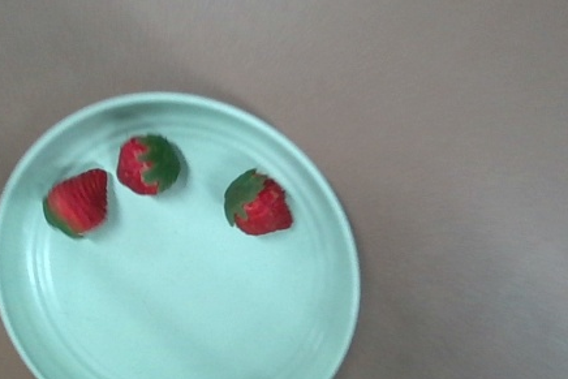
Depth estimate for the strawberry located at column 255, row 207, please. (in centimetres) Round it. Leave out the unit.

24

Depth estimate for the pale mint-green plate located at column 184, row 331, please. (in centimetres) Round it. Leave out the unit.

30

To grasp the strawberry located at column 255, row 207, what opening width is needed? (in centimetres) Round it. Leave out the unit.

3

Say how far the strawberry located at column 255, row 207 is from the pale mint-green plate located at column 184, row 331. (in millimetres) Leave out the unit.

96

